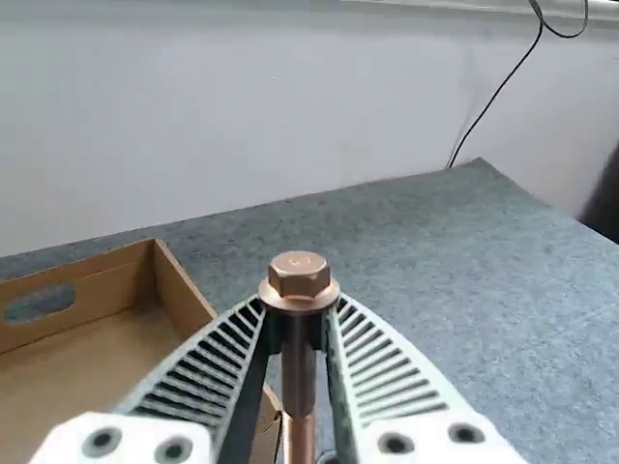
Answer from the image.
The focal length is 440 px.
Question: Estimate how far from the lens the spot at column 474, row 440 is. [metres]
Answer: about 0.076 m

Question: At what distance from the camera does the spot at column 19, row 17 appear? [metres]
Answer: about 0.407 m

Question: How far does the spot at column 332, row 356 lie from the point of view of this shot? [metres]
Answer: about 0.101 m

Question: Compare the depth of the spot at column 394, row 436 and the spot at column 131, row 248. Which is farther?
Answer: the spot at column 131, row 248

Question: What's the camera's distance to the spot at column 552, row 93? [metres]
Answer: about 0.823 m

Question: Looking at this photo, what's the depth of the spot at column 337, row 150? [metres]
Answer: about 0.661 m

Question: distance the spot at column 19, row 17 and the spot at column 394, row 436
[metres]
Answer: about 0.498 m

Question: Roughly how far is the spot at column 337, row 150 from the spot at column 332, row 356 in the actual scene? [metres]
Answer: about 0.581 m

